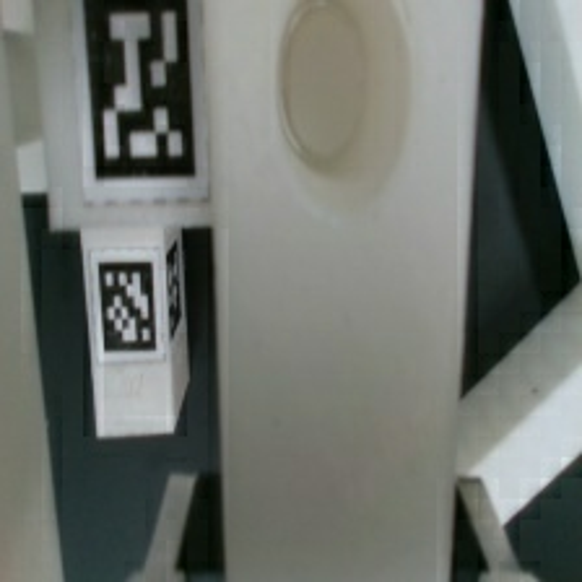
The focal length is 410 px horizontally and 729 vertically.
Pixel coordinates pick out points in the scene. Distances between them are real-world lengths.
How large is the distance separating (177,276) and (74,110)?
0.096 m

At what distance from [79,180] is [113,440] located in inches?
5.29

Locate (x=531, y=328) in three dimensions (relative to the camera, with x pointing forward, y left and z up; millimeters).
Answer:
(191, -110, -11)

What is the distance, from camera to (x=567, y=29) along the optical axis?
0.149 meters

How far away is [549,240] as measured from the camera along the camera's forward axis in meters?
0.187

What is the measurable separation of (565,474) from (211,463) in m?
0.175

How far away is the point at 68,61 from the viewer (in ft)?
0.268

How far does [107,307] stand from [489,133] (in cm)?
16.4

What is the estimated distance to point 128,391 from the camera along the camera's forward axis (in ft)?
0.534

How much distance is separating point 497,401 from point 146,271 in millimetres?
149

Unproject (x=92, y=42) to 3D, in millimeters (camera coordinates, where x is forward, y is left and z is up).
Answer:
(81, 40, 27)

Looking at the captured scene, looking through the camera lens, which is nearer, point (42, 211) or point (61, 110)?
point (61, 110)

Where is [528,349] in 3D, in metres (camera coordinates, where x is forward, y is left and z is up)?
(0.183, -0.103, -0.016)

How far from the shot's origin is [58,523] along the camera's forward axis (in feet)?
0.671

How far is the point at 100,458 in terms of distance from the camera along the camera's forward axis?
200mm

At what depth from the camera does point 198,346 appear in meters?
0.193

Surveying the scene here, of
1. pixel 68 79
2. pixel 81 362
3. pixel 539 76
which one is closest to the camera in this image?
pixel 68 79

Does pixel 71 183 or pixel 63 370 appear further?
pixel 63 370

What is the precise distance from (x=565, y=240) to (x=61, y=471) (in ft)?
0.805

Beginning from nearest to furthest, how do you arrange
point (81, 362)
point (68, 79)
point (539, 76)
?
point (68, 79), point (539, 76), point (81, 362)

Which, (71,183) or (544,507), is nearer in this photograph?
(71,183)

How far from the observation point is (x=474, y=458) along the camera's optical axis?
0.172m

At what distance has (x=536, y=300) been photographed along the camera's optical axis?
7.51 inches
